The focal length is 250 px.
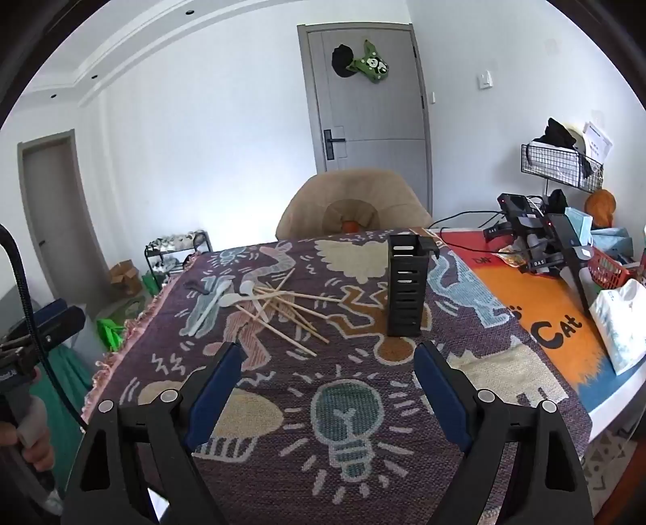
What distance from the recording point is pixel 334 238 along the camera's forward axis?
67.9 cm

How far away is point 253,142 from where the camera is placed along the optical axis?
1595mm

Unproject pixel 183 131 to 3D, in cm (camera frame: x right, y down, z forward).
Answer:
(-114.9, -117.6, 149.9)

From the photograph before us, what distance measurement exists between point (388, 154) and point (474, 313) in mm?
1646

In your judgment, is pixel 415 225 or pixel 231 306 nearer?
pixel 231 306

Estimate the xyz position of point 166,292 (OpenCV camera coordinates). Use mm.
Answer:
(-390, 36, 516)

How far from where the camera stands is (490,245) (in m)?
0.545

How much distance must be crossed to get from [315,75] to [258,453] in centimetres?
198.3

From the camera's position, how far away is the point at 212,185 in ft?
5.745

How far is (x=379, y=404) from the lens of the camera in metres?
0.241

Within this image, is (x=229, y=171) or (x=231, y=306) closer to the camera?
(x=231, y=306)

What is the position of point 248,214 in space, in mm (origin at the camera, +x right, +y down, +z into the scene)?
(-633, -514, 1884)

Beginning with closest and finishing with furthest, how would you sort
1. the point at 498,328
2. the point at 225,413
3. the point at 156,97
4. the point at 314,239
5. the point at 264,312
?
the point at 225,413
the point at 498,328
the point at 264,312
the point at 314,239
the point at 156,97

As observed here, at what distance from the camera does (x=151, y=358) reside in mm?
327

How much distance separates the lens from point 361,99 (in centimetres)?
143.2

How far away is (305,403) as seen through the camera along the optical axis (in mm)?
254

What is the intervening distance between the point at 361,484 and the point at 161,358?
349 mm

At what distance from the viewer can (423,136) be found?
61.25 inches

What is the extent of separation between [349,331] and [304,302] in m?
0.110

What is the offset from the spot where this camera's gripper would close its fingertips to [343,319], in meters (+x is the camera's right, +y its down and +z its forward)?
(0.025, 0.026, 0.250)

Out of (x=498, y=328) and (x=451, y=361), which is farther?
(x=498, y=328)

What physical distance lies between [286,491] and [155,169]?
93.00 inches

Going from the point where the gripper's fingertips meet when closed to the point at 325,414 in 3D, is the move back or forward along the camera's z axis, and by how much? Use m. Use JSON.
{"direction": "forward", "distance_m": 0.110}

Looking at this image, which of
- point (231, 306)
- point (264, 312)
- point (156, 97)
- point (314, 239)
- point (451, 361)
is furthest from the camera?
point (156, 97)

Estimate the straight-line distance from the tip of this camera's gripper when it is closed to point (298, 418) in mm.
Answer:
160

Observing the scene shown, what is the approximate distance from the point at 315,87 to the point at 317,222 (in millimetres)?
1260

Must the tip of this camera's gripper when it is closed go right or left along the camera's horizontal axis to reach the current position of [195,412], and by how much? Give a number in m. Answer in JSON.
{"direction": "left", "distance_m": 0.044}
